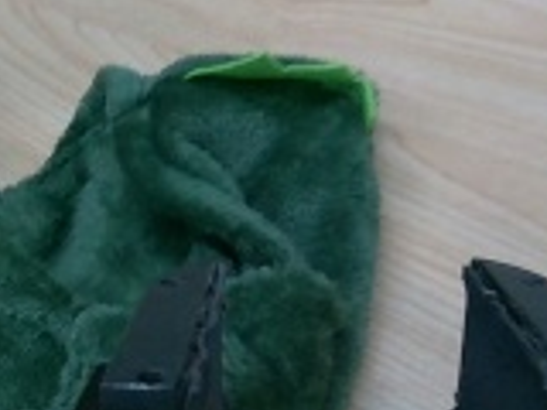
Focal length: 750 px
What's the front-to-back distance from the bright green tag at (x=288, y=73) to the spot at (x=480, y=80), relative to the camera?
Roughly 2.8 centimeters farther from the camera.
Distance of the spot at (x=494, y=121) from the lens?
Approximately 19.1 centimeters.
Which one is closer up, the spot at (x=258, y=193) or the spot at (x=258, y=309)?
The spot at (x=258, y=309), it seems.
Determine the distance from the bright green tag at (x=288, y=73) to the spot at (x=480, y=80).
roughly 5.8 centimeters
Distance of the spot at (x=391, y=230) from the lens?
17.7 centimeters.
